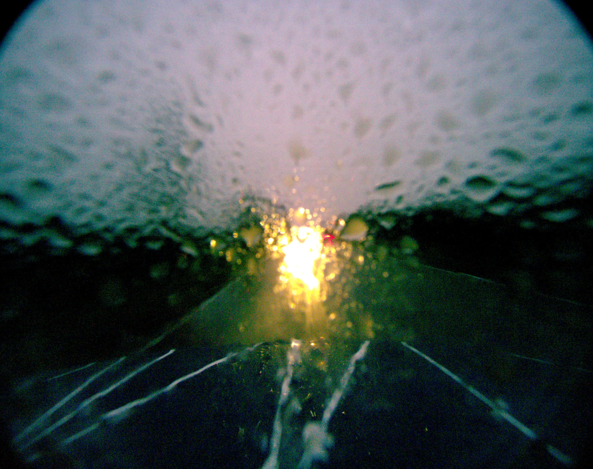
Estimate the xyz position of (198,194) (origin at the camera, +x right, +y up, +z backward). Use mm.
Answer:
(-6019, 2563, -12672)

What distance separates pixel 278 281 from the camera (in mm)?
7580

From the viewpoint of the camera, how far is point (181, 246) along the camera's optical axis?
10.6m

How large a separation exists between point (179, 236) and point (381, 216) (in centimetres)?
2500

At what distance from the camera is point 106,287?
6552 millimetres

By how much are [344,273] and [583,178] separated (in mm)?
9708

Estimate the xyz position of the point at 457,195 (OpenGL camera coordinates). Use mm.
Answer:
(10188, 2629, -13291)

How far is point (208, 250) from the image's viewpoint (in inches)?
690

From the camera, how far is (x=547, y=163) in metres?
9.59

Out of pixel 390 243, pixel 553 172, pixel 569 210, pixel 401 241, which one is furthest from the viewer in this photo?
pixel 390 243

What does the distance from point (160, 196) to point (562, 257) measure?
654 inches

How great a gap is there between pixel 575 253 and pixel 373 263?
7.00 meters

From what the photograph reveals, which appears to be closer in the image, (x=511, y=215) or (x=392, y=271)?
(x=392, y=271)

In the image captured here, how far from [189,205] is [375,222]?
84.0ft

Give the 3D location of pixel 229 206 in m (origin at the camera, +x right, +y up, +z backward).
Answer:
(-8.51, 3.72, -26.02)

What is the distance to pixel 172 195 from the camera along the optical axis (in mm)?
10138

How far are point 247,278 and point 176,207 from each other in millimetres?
5261

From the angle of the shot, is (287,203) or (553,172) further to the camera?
(287,203)

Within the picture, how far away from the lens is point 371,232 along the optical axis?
96.3 ft

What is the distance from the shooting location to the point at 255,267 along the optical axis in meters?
11.1

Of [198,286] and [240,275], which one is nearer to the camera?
[198,286]

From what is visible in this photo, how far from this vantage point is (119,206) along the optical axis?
825cm

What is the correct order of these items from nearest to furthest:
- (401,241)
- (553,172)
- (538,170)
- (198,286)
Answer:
1. (198,286)
2. (553,172)
3. (538,170)
4. (401,241)
